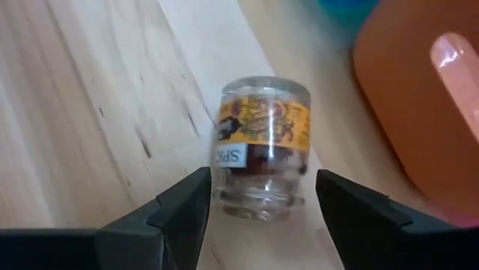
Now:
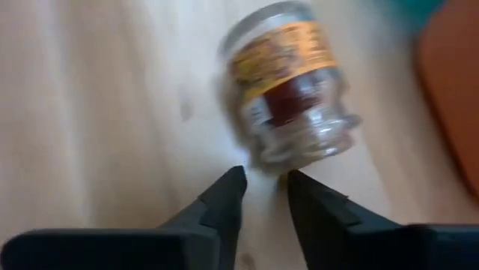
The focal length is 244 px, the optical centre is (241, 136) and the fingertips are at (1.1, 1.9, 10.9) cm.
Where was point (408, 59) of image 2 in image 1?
[344, 69]
